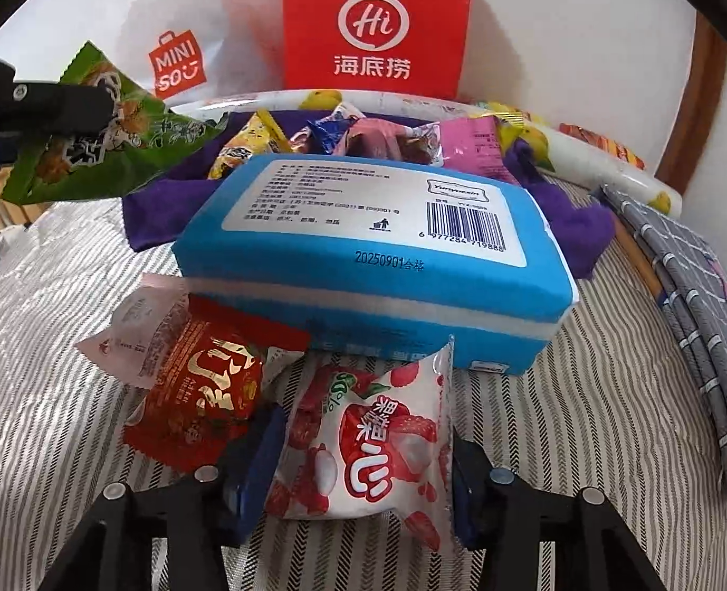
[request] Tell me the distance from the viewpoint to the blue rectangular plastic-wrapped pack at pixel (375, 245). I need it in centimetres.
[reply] 10.8 cm
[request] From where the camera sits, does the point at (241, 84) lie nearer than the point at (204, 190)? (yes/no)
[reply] no
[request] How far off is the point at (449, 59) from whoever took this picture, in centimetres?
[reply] 31.4 cm
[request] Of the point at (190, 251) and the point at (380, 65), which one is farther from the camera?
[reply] the point at (380, 65)
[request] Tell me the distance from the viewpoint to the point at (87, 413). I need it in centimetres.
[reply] 10.6 cm
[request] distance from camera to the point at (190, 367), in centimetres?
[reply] 10.5 cm
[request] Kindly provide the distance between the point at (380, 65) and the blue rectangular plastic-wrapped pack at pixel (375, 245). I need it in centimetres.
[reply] 35.6 cm
